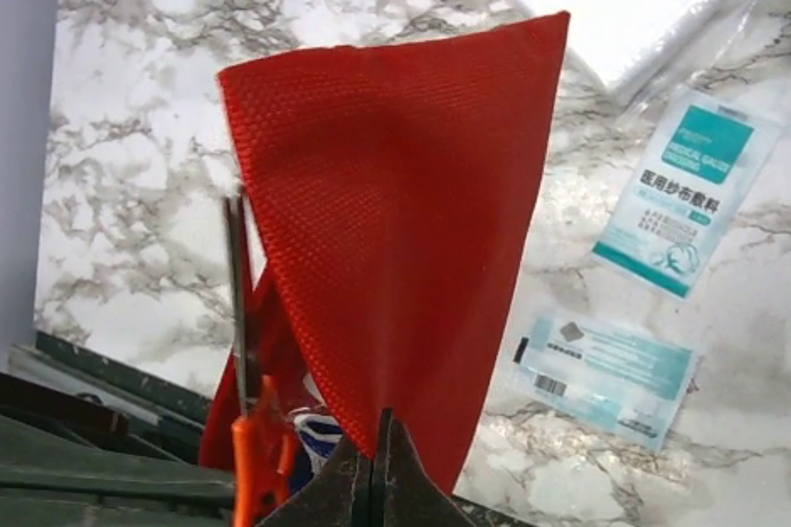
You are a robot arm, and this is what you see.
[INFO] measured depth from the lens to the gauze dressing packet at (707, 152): 347 millimeters
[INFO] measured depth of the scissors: 142 millimeters
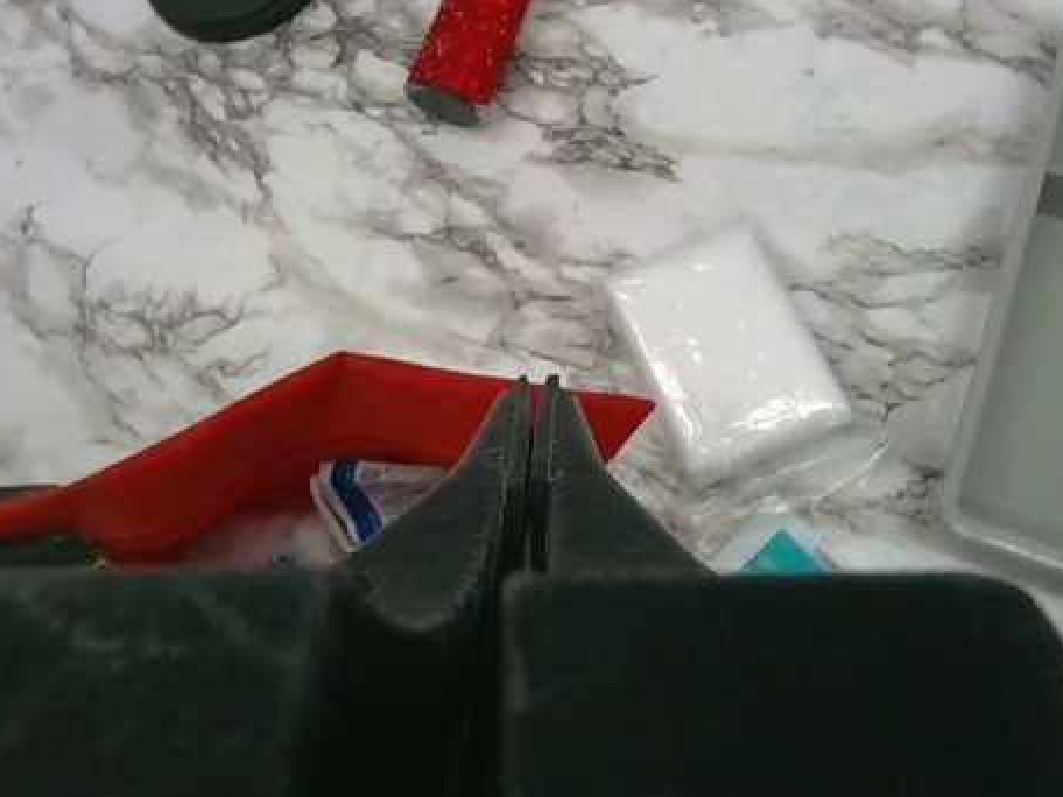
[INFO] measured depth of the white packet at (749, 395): 353 millimeters
